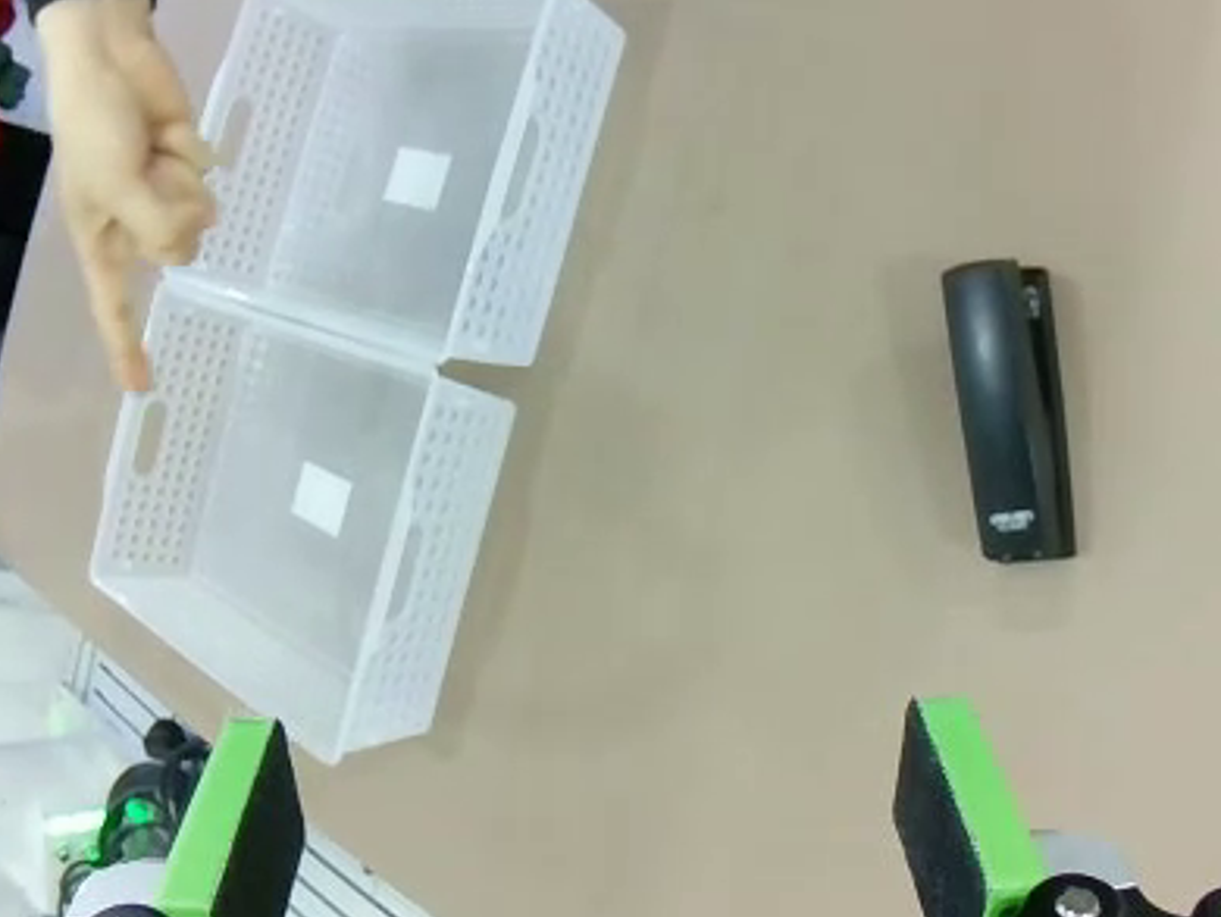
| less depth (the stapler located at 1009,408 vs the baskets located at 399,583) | The stapler. |
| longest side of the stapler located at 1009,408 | 0.113 meters. |
